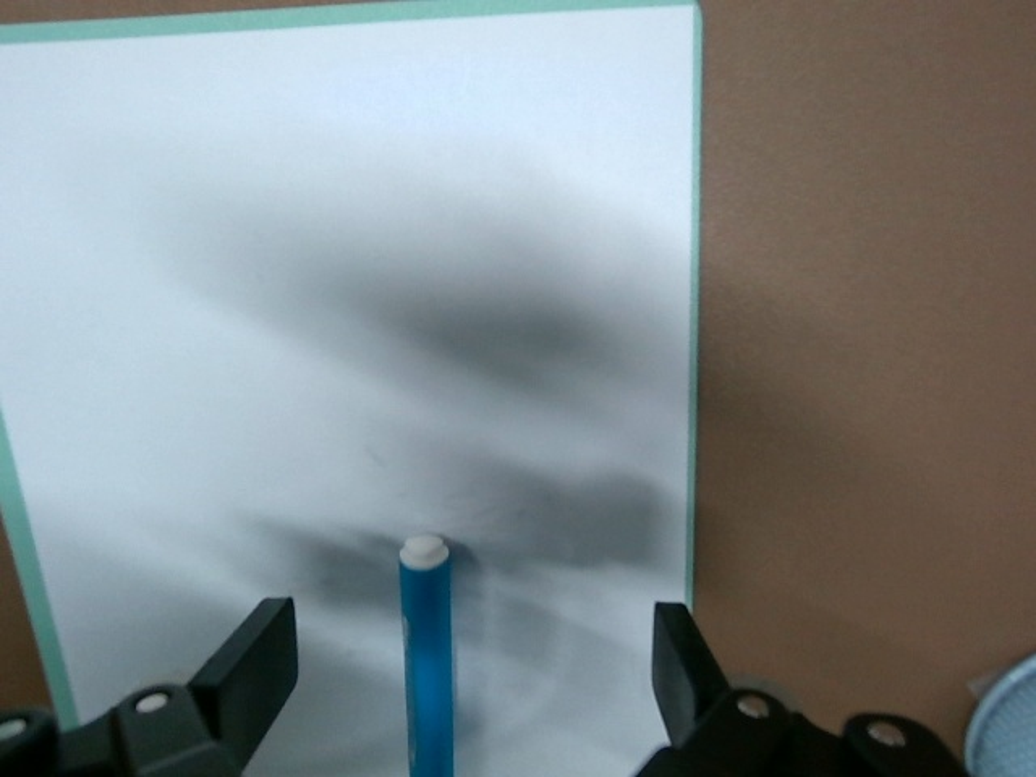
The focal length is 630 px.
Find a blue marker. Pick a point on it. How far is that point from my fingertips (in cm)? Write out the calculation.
Where the fingertips would meet: at (480, 619), depth ~ 16.4 cm
Blue marker: at (424, 656), depth ~ 19.4 cm
Forward = object depth - fingertip depth = 19.4 - 16.4 = 3.0 cm
Right of the fingertips ~ -1.9 cm
Down from the fingertips ~ 2.3 cm
Total distance = sqrt(forward**2 + right**2 + down**2) = sqrt(3.0**2 + (-1.9)**2 + 2.3**2) = 4.2 cm
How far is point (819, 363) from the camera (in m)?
0.187
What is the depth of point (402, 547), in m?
0.201
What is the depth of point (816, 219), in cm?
17.7
